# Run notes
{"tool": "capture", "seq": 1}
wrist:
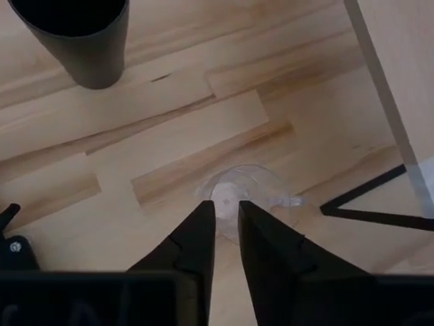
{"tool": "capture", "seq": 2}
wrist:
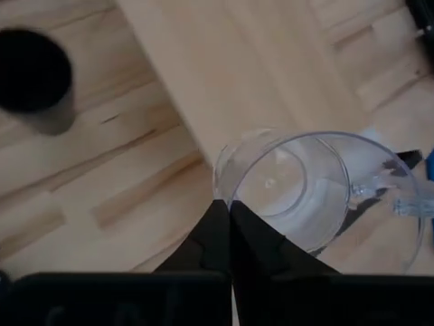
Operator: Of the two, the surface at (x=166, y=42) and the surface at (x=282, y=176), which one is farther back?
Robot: surface at (x=166, y=42)
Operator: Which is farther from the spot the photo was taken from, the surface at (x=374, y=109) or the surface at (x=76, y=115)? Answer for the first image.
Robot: surface at (x=374, y=109)
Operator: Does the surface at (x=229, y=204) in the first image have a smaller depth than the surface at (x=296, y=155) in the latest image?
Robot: no
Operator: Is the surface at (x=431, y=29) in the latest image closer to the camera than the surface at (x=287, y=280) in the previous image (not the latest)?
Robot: no
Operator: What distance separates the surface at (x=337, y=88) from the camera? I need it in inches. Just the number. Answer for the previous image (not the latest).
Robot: 15.0
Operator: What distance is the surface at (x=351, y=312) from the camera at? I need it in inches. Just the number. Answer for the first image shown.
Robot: 1.6
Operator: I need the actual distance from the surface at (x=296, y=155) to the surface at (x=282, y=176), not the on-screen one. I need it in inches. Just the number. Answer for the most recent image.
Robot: 0.6
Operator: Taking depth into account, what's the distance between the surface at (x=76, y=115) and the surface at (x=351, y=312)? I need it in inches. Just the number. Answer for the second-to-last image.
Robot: 12.3
